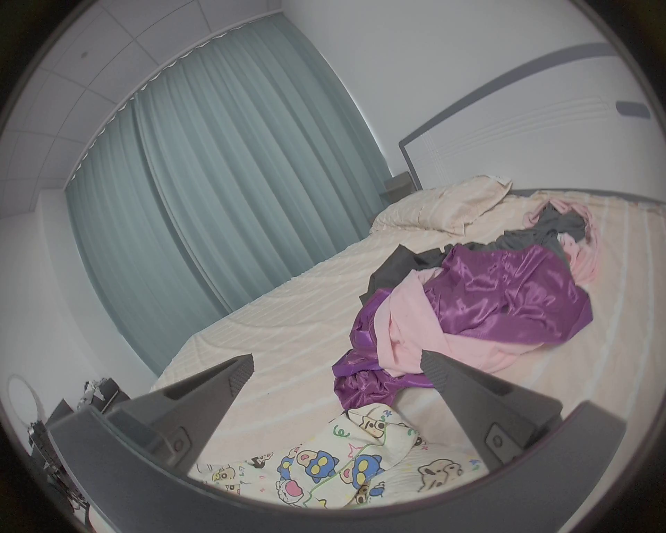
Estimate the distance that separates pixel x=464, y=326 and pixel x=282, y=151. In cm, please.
approximately 147cm

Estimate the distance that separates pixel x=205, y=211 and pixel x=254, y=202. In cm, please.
approximately 40cm

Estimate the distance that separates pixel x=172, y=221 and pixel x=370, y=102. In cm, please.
approximately 177cm

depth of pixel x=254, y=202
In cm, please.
approximately 123cm

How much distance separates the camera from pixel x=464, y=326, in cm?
approximately 17cm

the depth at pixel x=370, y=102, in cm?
approximately 101cm

